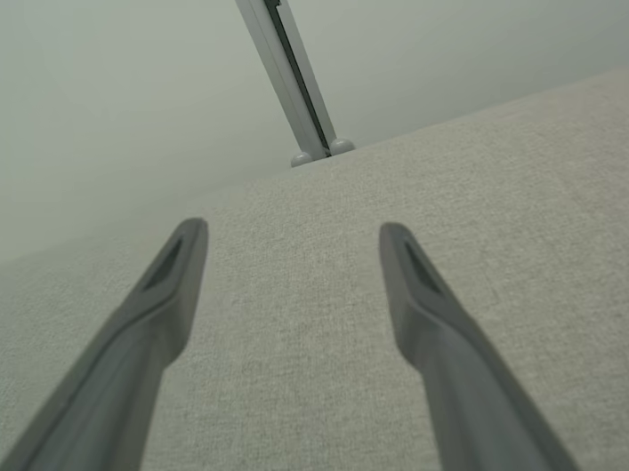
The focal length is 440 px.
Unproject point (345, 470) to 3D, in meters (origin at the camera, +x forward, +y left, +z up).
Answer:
(0.182, -0.013, -0.096)

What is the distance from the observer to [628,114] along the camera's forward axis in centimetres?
30.1

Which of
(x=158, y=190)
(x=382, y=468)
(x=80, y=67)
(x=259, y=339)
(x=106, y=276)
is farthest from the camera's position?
(x=158, y=190)

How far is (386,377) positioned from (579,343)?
83mm

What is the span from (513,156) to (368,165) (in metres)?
0.117

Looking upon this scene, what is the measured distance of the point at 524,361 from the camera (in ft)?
0.624

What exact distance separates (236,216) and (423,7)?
418 mm

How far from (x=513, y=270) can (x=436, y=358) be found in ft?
0.559

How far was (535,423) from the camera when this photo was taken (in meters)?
0.063

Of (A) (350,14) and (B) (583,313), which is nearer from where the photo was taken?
(B) (583,313)

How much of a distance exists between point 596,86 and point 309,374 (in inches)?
12.96

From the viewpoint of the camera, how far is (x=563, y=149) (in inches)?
11.48

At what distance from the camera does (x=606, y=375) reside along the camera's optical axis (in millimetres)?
175

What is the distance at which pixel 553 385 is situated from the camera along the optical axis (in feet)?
0.587

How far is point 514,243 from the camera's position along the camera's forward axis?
9.48 inches

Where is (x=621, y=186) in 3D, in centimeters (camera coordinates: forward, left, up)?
(24.7, -17.4, 2.8)

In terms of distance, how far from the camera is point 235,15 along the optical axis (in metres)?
0.596

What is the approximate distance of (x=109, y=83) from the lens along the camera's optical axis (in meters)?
0.663

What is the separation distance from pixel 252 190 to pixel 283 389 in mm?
233

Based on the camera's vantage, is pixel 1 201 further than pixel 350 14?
Yes

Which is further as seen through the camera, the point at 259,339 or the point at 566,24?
the point at 566,24

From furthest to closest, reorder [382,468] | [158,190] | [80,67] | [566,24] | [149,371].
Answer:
[158,190] > [80,67] > [566,24] > [382,468] > [149,371]

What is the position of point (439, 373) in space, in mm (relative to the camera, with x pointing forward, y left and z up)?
(76, -21, -23)
